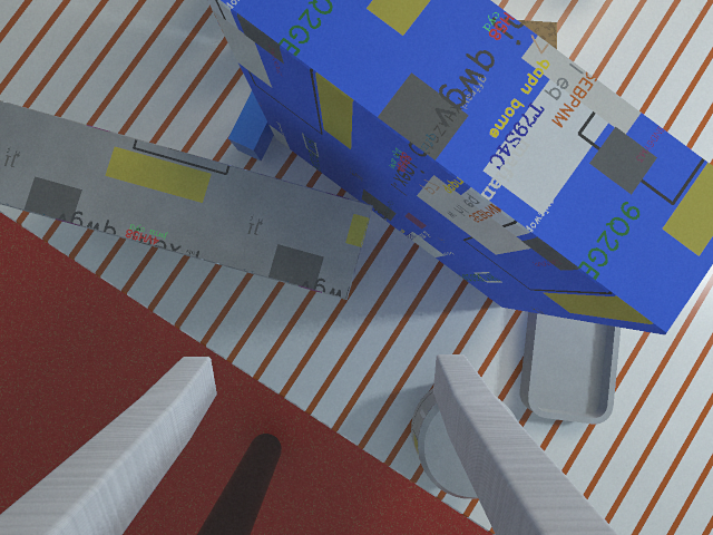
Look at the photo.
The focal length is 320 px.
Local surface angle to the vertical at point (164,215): 90°
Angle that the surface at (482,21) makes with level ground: 0°
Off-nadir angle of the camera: 3°
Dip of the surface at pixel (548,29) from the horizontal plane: 0°
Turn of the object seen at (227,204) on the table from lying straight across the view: 15°
